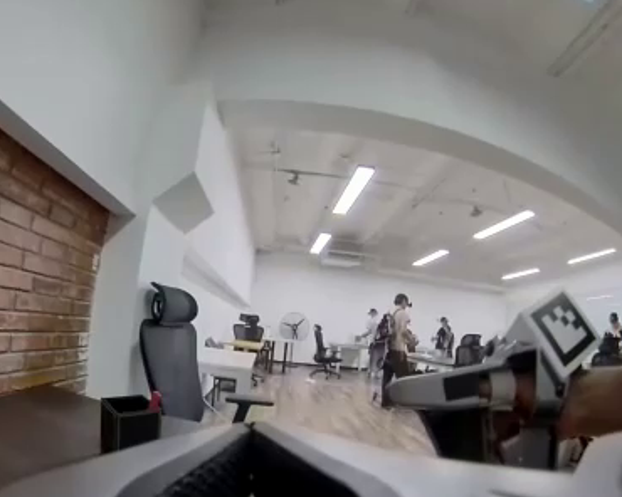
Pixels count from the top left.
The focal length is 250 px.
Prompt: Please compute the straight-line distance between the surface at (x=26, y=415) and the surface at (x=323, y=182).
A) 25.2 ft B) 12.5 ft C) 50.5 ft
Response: B

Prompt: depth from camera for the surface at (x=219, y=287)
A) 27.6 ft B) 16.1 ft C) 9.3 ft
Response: C

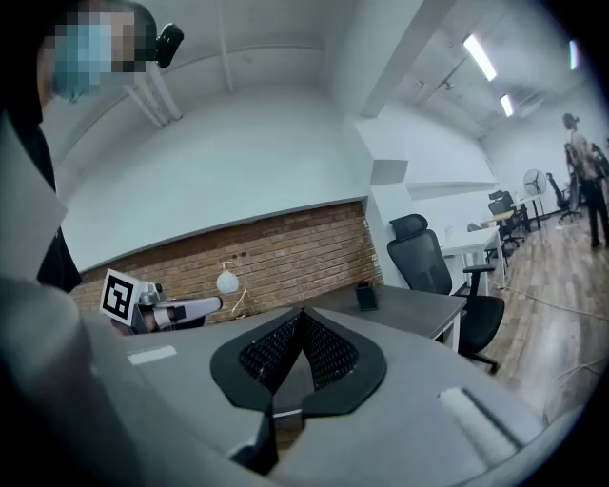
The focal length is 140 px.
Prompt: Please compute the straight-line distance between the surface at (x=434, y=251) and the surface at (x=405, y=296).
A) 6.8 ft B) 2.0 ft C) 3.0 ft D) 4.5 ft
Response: B

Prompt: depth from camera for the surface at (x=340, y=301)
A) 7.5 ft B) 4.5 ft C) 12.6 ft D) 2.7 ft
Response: D

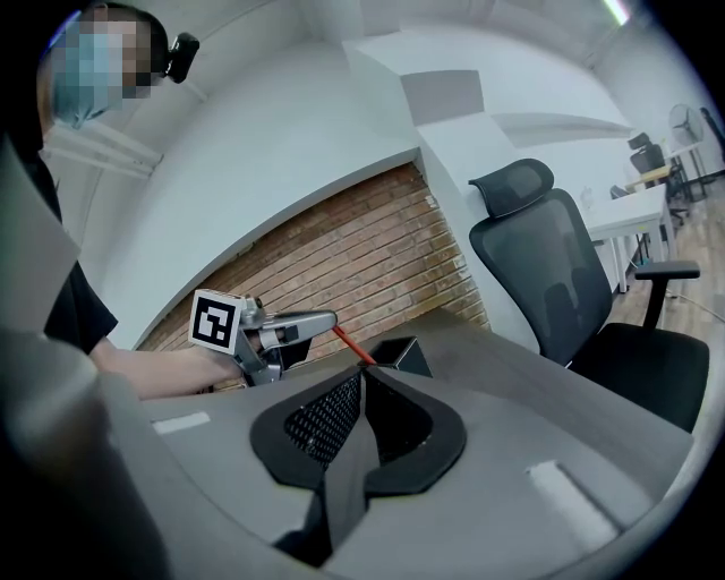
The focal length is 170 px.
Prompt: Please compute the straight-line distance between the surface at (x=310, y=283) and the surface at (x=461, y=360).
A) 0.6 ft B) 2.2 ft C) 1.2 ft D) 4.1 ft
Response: B

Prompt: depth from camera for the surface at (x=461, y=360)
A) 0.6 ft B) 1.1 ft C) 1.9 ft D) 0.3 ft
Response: B

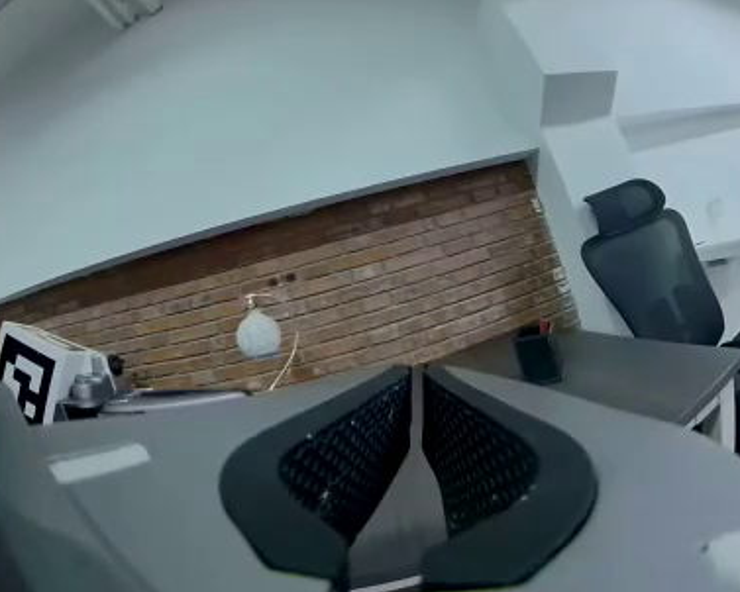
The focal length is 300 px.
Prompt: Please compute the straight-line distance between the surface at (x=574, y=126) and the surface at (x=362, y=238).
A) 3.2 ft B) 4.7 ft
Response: A

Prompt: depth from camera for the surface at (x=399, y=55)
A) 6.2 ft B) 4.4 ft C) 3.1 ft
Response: C

